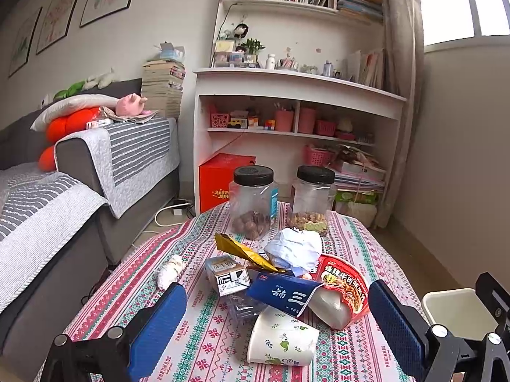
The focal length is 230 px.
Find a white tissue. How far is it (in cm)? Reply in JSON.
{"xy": [293, 249], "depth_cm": 32.5}
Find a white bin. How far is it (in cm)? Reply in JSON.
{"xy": [460, 311], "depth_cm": 40.5}
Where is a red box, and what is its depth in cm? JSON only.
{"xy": [215, 173], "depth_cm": 104.3}
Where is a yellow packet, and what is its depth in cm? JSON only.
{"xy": [225, 244], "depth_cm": 36.3}
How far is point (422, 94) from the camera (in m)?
0.861
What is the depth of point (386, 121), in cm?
104.8
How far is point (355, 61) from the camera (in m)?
1.010
